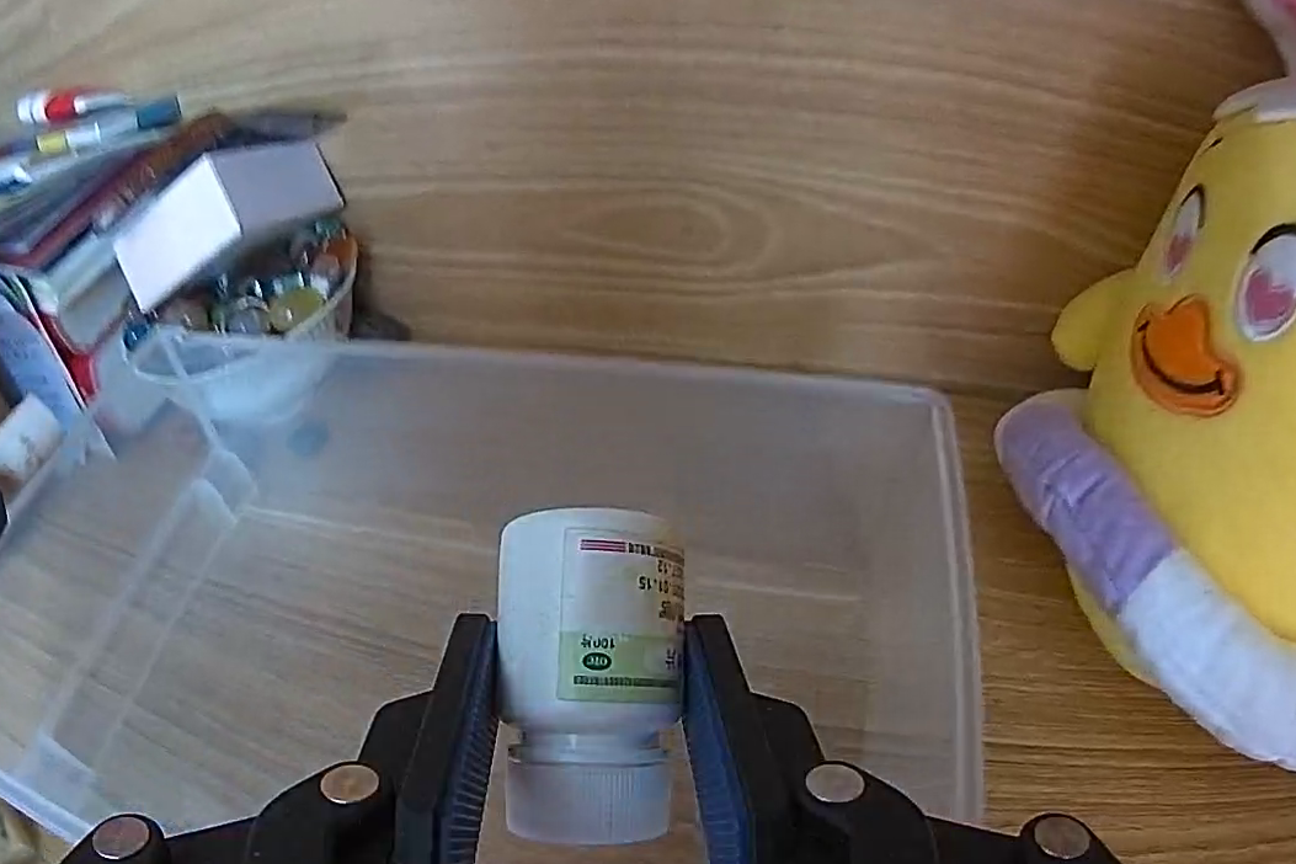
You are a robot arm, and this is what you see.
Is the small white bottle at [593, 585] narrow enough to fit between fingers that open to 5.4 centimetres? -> Yes.
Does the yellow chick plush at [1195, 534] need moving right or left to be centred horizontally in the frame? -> Left.
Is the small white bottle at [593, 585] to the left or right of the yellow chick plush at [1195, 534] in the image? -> Left.
